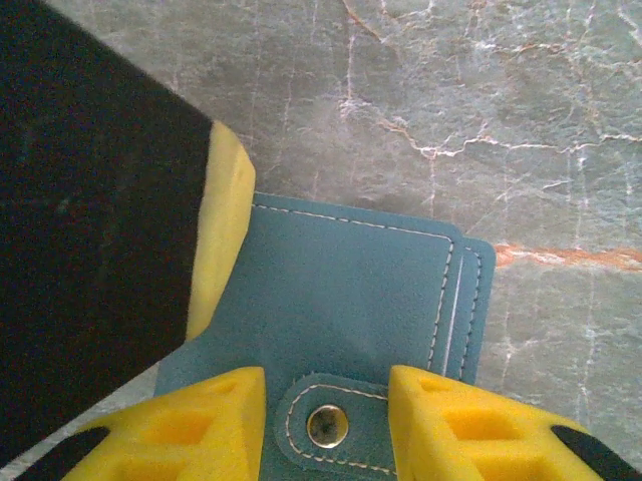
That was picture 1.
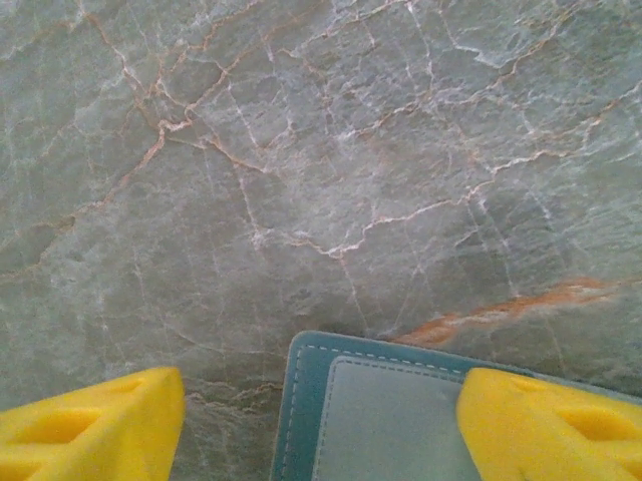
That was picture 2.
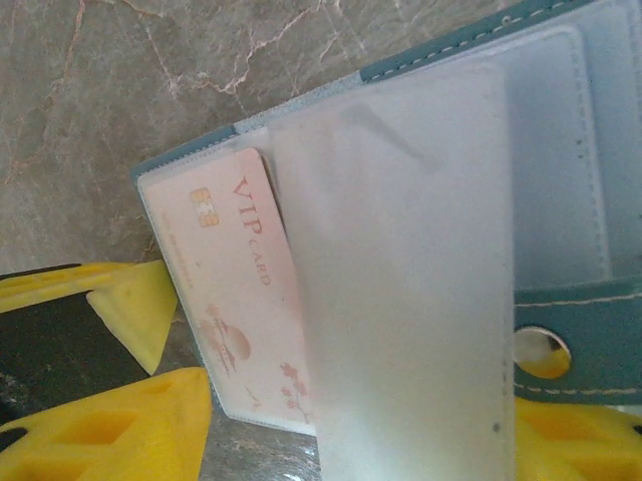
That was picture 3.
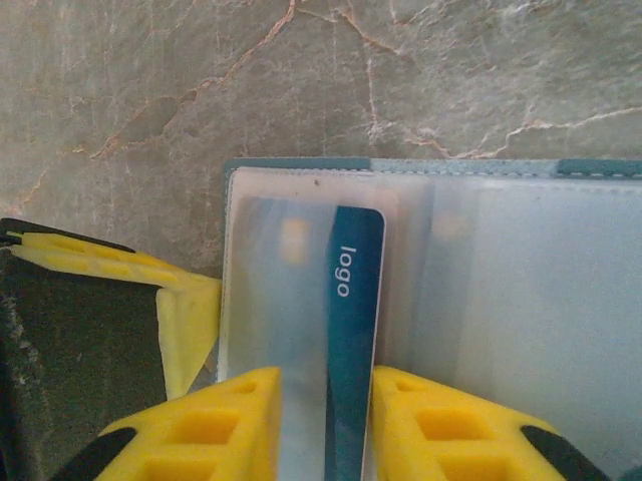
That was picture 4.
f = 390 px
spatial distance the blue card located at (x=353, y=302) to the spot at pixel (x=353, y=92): 5.7 cm
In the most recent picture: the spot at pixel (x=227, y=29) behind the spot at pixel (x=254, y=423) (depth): 7.4 cm
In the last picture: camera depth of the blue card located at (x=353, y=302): 9.7 cm
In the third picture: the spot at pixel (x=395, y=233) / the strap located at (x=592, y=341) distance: 4.2 cm
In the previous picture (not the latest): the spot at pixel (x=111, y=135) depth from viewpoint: 15.3 cm
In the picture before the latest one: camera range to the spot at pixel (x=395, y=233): 7.8 cm
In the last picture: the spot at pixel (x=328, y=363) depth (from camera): 10.1 cm
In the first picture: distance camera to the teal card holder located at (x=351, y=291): 9.6 cm
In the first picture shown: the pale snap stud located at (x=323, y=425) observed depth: 9.5 cm
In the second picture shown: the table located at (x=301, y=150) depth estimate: 11.4 cm
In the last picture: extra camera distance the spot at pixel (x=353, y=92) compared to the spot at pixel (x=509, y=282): 2.4 cm
